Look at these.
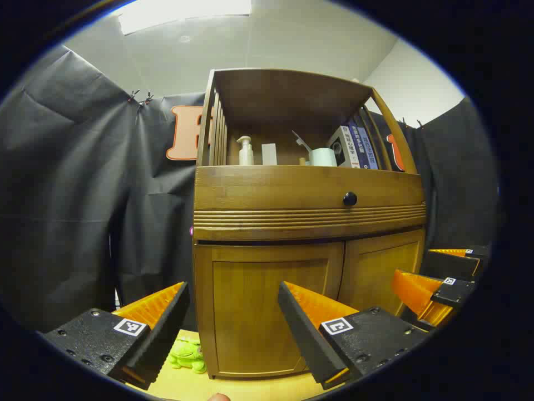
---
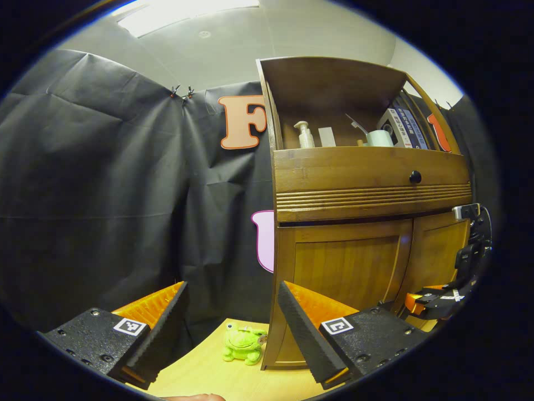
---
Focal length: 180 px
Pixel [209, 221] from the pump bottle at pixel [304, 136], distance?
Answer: 53.4cm
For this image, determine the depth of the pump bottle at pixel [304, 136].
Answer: 55.1cm
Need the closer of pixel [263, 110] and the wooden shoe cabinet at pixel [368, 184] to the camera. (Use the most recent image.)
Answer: the wooden shoe cabinet at pixel [368, 184]
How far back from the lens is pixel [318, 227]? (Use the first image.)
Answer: 30.6cm
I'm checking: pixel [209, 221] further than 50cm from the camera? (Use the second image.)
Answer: yes
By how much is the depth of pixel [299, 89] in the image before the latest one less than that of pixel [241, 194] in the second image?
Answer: 27.2cm
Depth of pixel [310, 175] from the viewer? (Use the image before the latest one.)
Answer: 32.1cm
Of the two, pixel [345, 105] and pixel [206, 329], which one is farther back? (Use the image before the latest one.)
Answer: pixel [345, 105]
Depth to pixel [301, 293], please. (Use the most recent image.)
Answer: 12.3cm
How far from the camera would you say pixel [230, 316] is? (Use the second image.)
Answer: 71.3cm
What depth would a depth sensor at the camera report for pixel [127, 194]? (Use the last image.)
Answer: 39.7cm
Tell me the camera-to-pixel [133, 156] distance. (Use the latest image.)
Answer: 42.9cm
